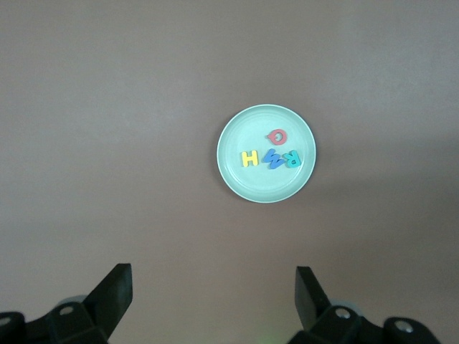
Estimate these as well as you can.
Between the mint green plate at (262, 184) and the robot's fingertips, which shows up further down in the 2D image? The robot's fingertips.
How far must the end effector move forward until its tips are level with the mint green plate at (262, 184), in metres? 0.429 m.
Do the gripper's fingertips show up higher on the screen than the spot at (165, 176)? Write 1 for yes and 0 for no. 0.
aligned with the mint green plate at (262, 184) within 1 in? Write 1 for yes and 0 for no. 0
